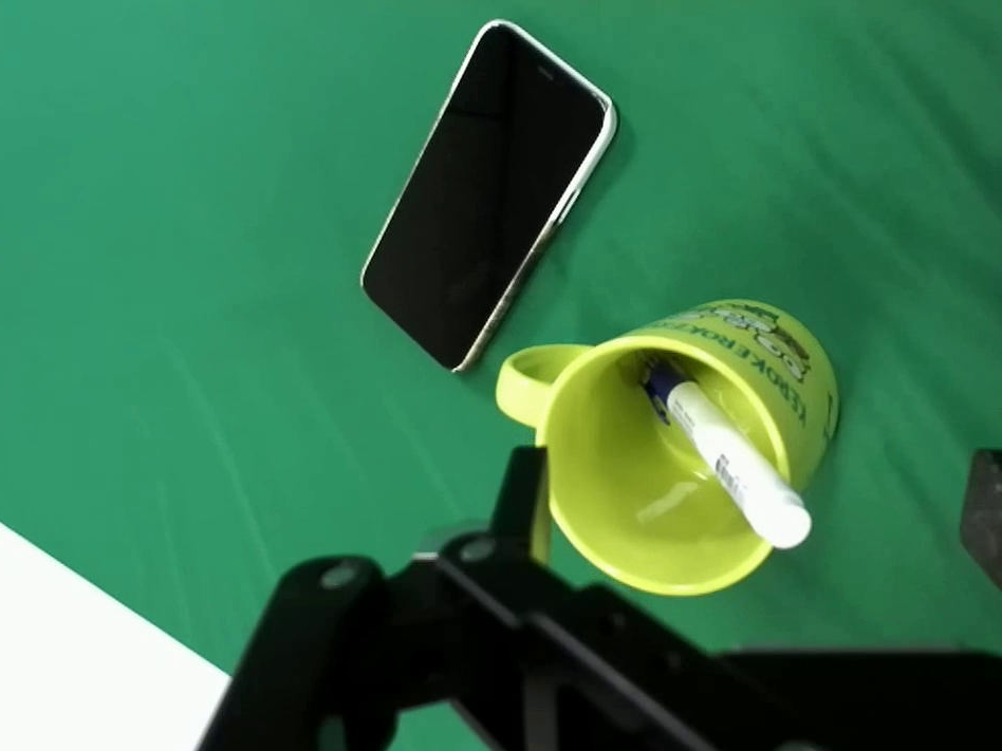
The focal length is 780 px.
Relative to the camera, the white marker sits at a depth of 0.21 m.
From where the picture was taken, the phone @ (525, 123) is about 0.33 m away.
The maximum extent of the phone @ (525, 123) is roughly 0.15 m.
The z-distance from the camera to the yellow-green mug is 0.28 m.
